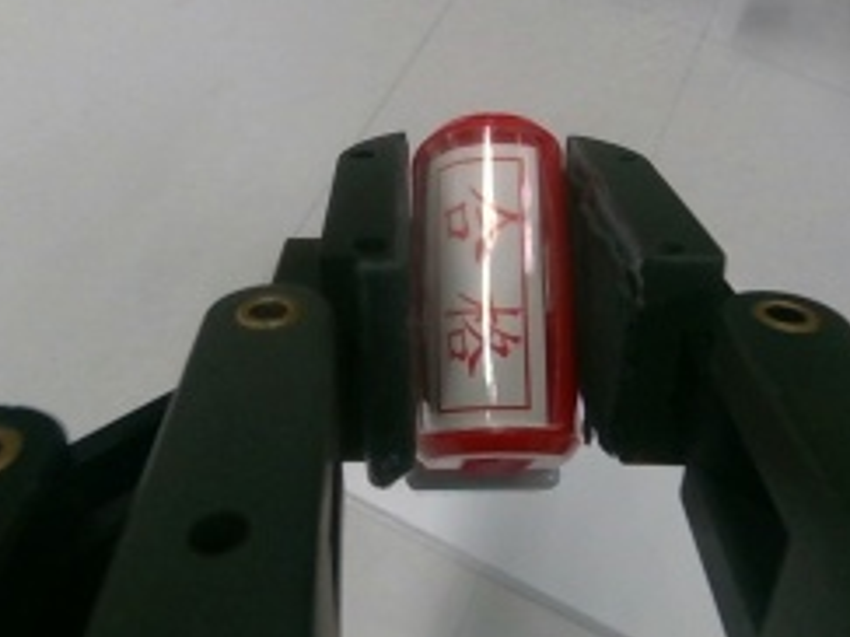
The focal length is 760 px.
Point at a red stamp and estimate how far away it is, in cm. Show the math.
Pixel: (491, 288)
Edges: (491, 113), (491, 484)
Size in pixels = 484 − 113 = 371 px
Physical size ≈ 5.2 cm
Distance from the camera = focal length × physical size ÷ size in pixels = 760 × 5.2 ÷ 371 = 10.7 cm
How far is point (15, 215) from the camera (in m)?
0.23
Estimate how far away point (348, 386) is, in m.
0.09
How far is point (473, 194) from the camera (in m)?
0.10
